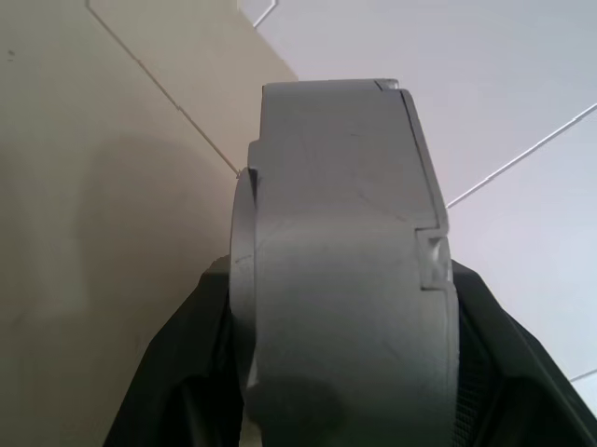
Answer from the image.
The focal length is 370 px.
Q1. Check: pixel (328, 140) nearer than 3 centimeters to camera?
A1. No

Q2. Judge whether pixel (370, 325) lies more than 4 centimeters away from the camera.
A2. Yes

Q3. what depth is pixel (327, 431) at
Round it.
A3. 6 centimeters

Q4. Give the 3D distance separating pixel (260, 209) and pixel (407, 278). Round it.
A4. 3 centimeters

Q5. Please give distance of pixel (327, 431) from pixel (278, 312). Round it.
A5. 2 centimeters

